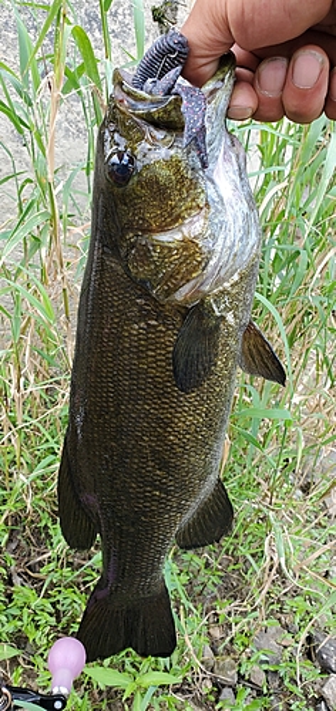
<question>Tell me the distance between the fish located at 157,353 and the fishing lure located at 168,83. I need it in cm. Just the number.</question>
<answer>14.9</answer>
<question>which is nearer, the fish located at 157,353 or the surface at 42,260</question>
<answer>fish located at 157,353</answer>
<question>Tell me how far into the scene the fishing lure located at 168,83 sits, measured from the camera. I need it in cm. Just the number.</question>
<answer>55.8</answer>
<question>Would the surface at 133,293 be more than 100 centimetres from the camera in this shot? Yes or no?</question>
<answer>No</answer>
